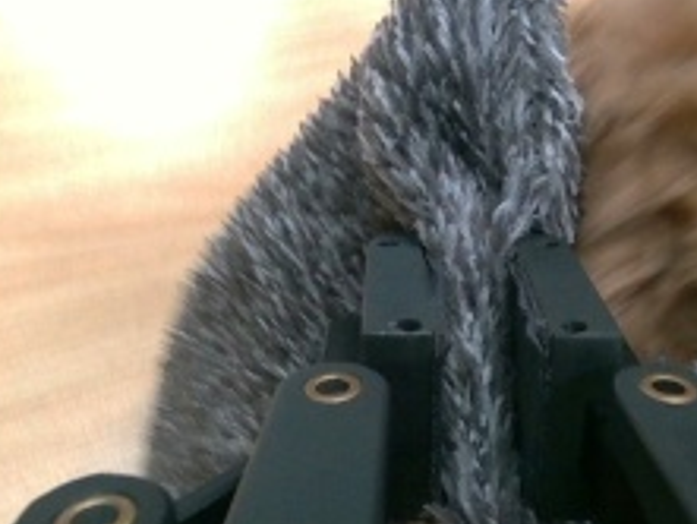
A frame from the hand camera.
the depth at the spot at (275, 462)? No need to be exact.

65 mm.

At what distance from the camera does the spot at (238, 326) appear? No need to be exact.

139 mm.

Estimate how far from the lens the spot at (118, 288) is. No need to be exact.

201 mm.

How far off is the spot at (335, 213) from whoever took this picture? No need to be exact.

135 mm.

